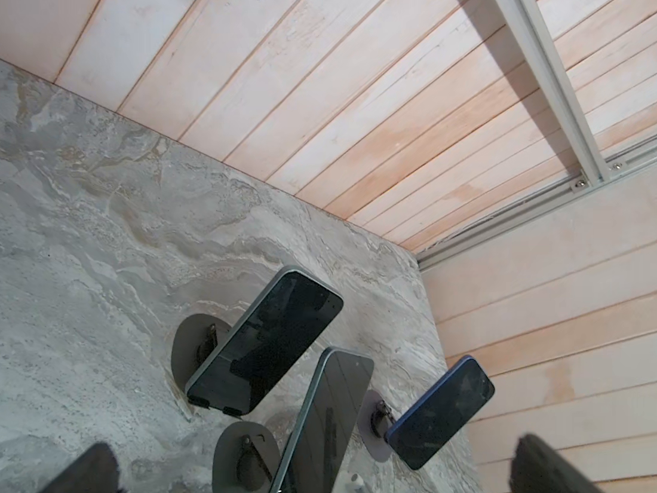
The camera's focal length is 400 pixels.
Is the large dark phone located at column 295, row 308 right of the gripper or left of it?
Left
How far should I advance the hand so its fingertips are level with the large dark phone located at column 295, row 308 in centimeters?
About 21.0 cm
For alignment with the dark round stand located at column 203, row 330, what lateral step should the arm take in centimeters?
Left 10.9 cm
Moving forward 40 cm along where it's aimed, does the hand stay short of the dark round stand located at column 203, row 330? True or false?
False
